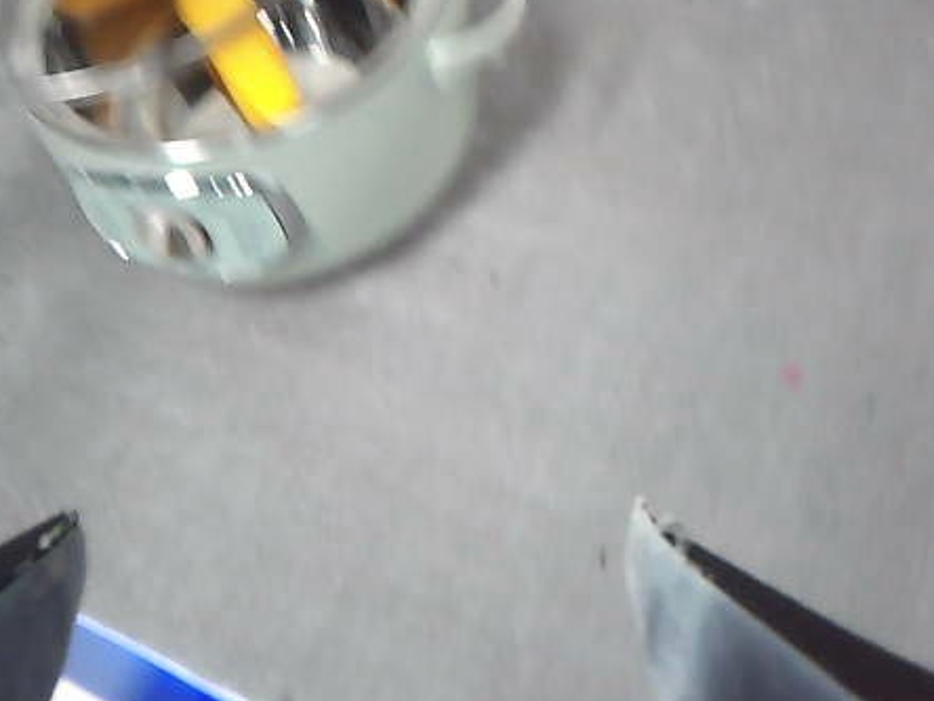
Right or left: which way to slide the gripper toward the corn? left
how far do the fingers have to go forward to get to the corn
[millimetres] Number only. 437
